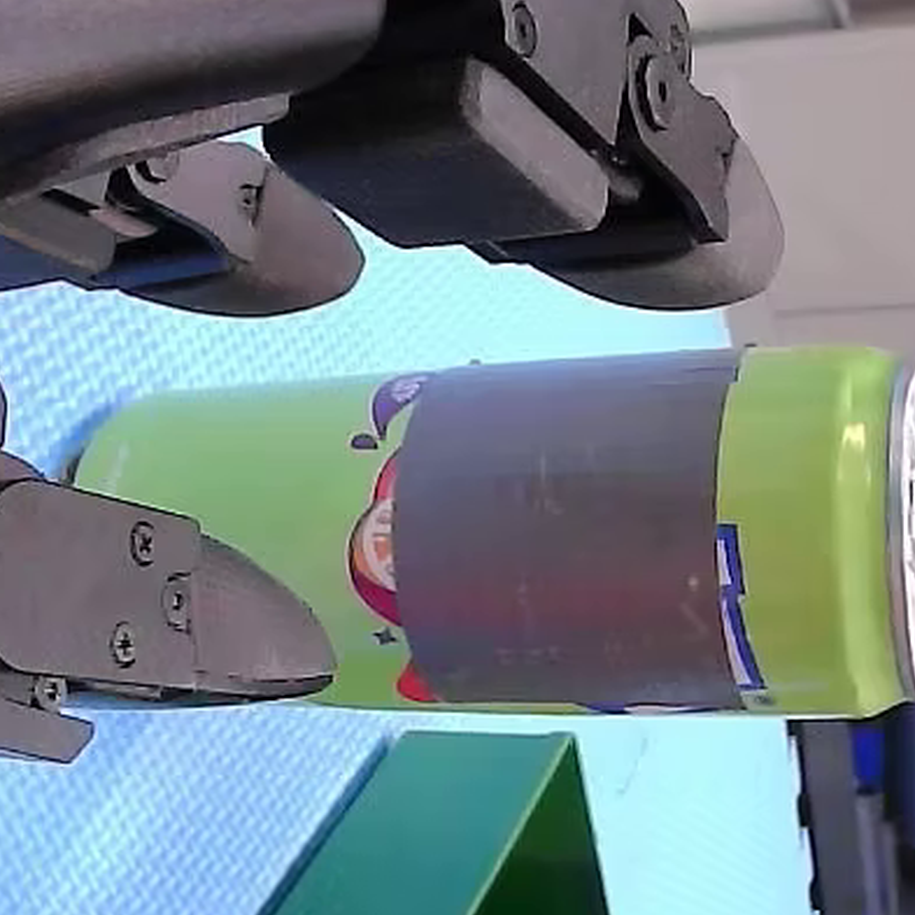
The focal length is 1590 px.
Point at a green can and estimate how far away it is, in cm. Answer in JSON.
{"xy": [713, 532], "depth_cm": 21.5}
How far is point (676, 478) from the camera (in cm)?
21.8
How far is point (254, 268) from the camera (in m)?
0.171
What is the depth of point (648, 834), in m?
0.548
